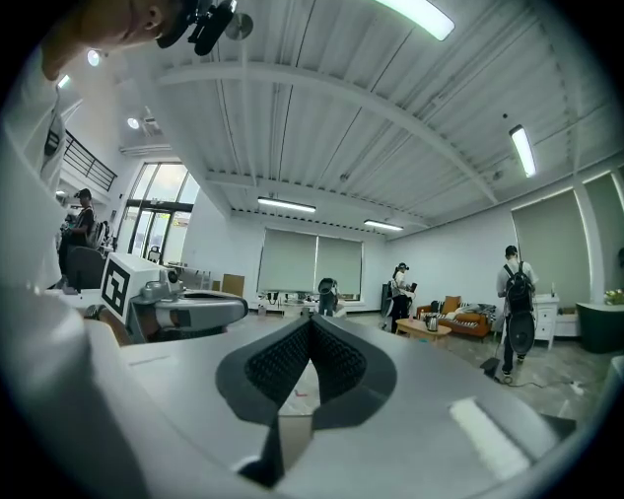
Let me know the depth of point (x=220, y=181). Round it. 239 centimeters
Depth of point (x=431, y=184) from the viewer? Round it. 221 centimeters
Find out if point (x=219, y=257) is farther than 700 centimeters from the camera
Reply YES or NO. NO
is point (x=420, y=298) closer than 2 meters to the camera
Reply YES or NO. NO
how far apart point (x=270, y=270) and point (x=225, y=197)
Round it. 248 centimeters
